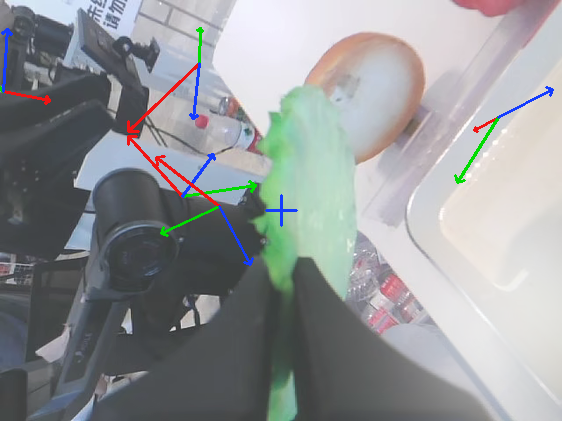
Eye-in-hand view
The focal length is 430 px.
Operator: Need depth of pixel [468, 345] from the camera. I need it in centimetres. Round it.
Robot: Roughly 27 cm.
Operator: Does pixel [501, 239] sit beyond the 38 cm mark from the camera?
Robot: no
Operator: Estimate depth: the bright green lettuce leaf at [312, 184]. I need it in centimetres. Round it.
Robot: Roughly 13 cm.
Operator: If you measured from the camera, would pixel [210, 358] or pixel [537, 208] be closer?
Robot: Should be pixel [210, 358].
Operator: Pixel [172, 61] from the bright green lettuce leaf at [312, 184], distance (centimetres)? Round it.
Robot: Close to 104 cm.
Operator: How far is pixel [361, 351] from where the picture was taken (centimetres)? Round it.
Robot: The camera is 7 cm from pixel [361, 351].
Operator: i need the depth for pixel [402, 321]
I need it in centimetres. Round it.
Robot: The camera is 102 cm from pixel [402, 321].
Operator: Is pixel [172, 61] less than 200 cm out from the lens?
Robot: yes
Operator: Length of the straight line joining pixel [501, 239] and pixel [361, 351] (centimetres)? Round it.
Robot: I'd say 22 cm.
